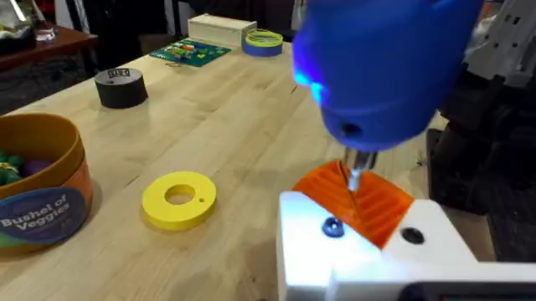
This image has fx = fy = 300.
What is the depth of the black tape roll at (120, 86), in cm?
54.1
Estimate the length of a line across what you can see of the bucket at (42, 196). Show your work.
True size ≈ 15.0 cm
Edge pixels: (46, 114), (46, 247)
Apparent size = 247 − 114 = 133 px
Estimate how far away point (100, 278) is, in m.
0.297
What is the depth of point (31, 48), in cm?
110.0
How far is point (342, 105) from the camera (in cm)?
8.8
